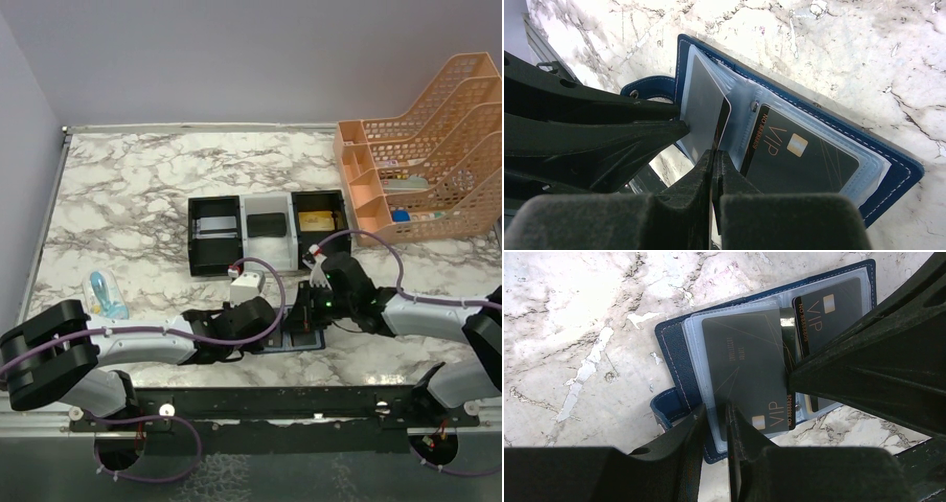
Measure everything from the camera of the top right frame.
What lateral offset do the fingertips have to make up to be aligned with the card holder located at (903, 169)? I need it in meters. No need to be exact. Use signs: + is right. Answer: 0.08
